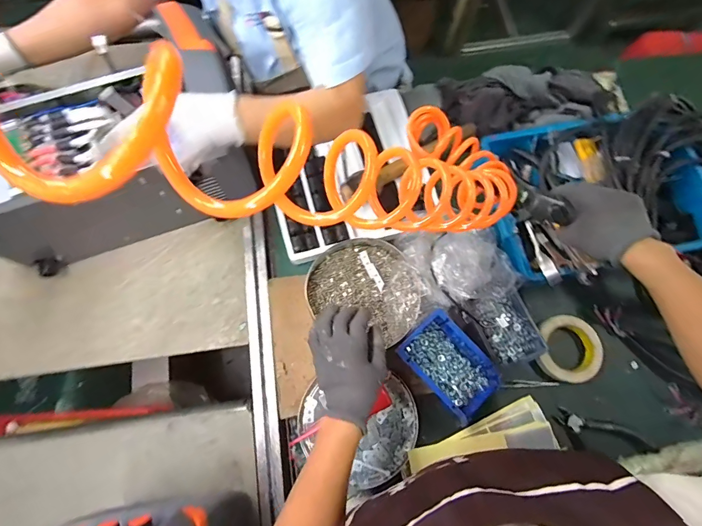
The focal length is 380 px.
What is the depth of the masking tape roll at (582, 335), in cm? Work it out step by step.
Endpoints: (570, 314), (570, 383)
Physical span ≈ 11.9 cm
Span in the image = 383 - 314 = 69 px
Depth = focal length · physical span / span in the image = 380 · 11.9 / 69 = 65.5 cm
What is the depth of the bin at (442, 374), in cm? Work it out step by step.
Endpoints: (415, 327), (485, 401)
Physical span ≈ 16.4 cm
Span in the image = √((485 - 415)² + (401 - 327)²) = 102 px
Depth = focal length · physical span / span in the image = 380 · 16.4 / 102 = 61.1 cm
